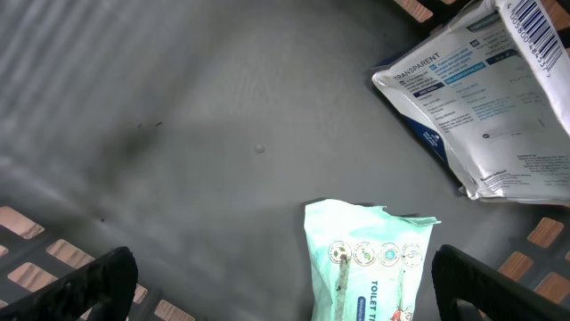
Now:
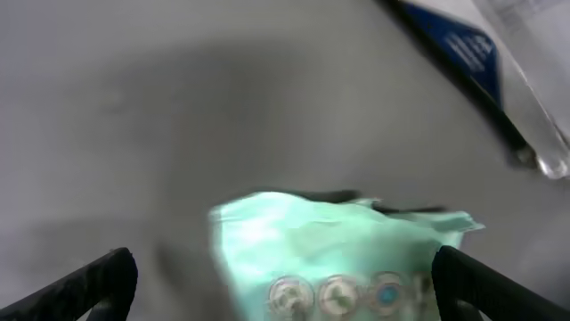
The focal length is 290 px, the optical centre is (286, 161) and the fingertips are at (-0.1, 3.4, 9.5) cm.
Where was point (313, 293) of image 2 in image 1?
[351, 250]
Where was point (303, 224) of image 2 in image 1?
[348, 216]
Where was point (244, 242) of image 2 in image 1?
[317, 223]
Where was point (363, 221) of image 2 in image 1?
[379, 217]
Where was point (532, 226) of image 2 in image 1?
[467, 227]
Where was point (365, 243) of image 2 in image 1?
[379, 228]
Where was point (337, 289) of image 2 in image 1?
[363, 249]
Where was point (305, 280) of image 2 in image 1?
[347, 243]
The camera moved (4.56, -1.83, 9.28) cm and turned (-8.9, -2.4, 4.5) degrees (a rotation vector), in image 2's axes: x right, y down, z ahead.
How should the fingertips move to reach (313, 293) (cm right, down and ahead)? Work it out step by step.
Match in image 1: (351, 250)
Lens distortion: small
With the camera's turn undone = (351, 250) rotated by (8.9, 2.4, -4.5) degrees = (366, 198)
Shift in y = 198 - 293 = -95 px
Pixels from centre = 198 - 161 = 37 px
Depth = (focal length * move down - pixels from centre * move ahead) / shift = (290 * (-1.83) - 37 * 9.28) / (-95) = (-530.7 - 343.36) / (-95) = -874.06 / (-95) = 9.2 cm
Right of the camera = (x - centre x) * depth / focal length = (313 - 286) * 9.2 / 290 = 0.9 cm
Down from the camera = (y - centre y) * depth / focal length = (293 - 161) * 9.2 / 290 = 4.2 cm
From the fingertips = (right, down, depth) - fingertips = (0.9, 4.2, 9.2) - (-0.1, 3.4, 9.5) = (1.0, 0.8, -0.3) cm
Between the fingers? yes
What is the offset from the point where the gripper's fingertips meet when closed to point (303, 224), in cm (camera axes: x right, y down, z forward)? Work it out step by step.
Match in image 1: (348, 216)
Lens distortion: small
With the camera's turn undone = (348, 216) rotated by (8.9, 2.4, -4.5) degrees = (362, 165)
Shift in x = 362 - 303 = 59 px
Pixels from centre = 362 - 286 = 76 px
Depth = (focal length * move right - pixels from centre * move ahead) / shift = (290 * 4.56 - 76 * 9.28) / 59 = (1322.4 - 705.28) / 59 = 617.12 / 59 = 10.5 cm
Right of the camera = (x - centre x) * depth / focal length = (303 - 286) * 10.5 / 290 = 0.6 cm
Down from the camera = (y - centre y) * depth / focal length = (224 - 161) * 10.5 / 290 = 2.3 cm
From the fingertips = (right, down, depth) - fingertips = (0.6, 2.3, 10.5) - (-0.1, 3.4, 9.5) = (0.7, -1.1, 1.0) cm
Between the fingers? maybe
